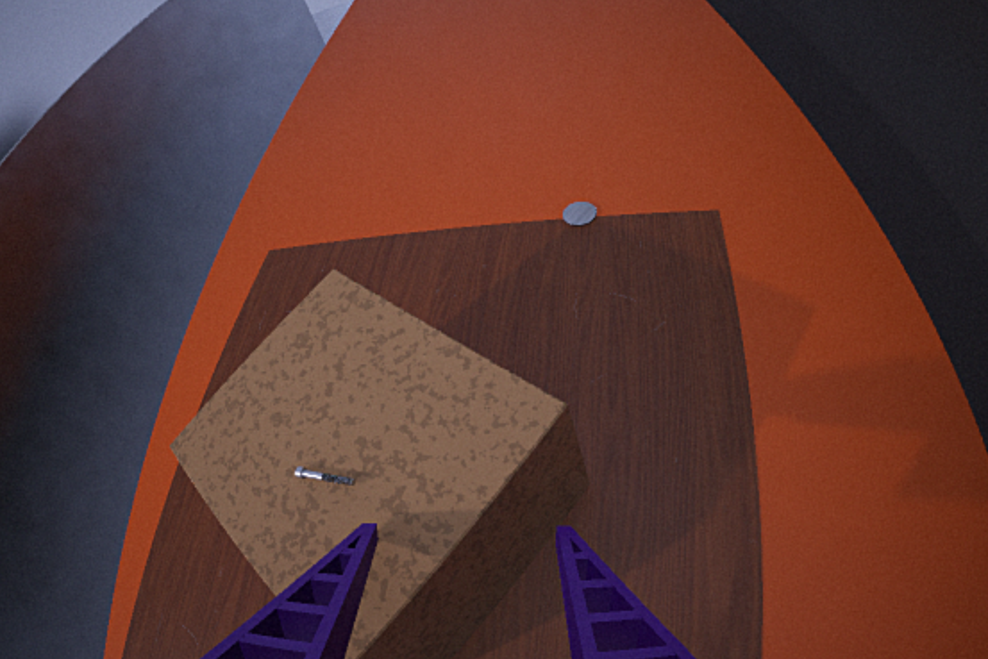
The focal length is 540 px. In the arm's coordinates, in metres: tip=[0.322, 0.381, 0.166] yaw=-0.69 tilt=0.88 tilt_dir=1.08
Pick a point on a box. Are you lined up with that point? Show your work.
Box: at (411, 456)
Going straight down, the gripper lands at: (517, 576)
Error right in the image ≈ -0.020 m
Error up in the image ≈ 0.029 m
Image right, in the arm's axes = (cos(yaw), sin(yaw)) = (cos(-0.69), sin(-0.69)) = (0.771, -0.637)
Image up, in the arm's axes = (-sin(yaw), cos(yaw)) = (0.637, 0.771)
Move = error right × image right + error up × image up = -0.020 × (0.771, -0.637) + 0.029 × (0.637, 0.771) = (0.003, 0.035) m
Goal = tip + move = (0.322, 0.381) + (0.003, 0.035) = (0.325, 0.416) m
Distance to move = √(0.003² + 0.035²) = 0.035 m
Lined up (within 0.02 m)? 0.035 ≥ 0.02, so no
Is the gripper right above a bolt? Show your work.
Bolt: at (326, 477)
Going straight down, the gripper lands at: (517, 576)
Error right in the image ≈ -0.052 m
Error up in the image ≈ 0.021 m
Image right, in the arm's axes = (cos(yaw), sin(yaw)) = (cos(-0.69), sin(-0.69)) = (0.771, -0.637)
Image up, in the arm's axes = (-sin(yaw), cos(yaw)) = (0.637, 0.771)
Move = error right × image right + error up × image up = -0.052 × (0.771, -0.637) + 0.021 × (0.637, 0.771) = (-0.027, 0.049) m
Goal = tip + move = (0.322, 0.381) + (-0.027, 0.049) = (0.295, 0.430) m
Distance to move = √((-0.027)² + 0.049²) = 0.056 m
Lined up (within 0.02 m)? 0.056 ≥ 0.02, so no
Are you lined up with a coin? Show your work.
Coin: at (579, 213)
Going straight down, the gripper lands at: (517, 576)
Error right in the image ≈ 0.050 m
Error up in the image ≈ 0.233 m
Image right, in the arm's axes = (cos(yaw), sin(yaw)) = (cos(-0.69), sin(-0.69)) = (0.771, -0.637)
Image up, in the arm's axes = (-sin(yaw), cos(yaw)) = (0.637, 0.771)
Move = error right × image right + error up × image up = 0.050 × (0.771, -0.637) + 0.233 × (0.637, 0.771) = (0.187, 0.148) m
Goal = tip + move = (0.322, 0.381) + (0.187, 0.148) = (0.509, 0.529) m
Distance to move = √(0.187² + 0.148²) = 0.238 m
Lined up (within 0.02 m)? 0.238 ≥ 0.02, so no
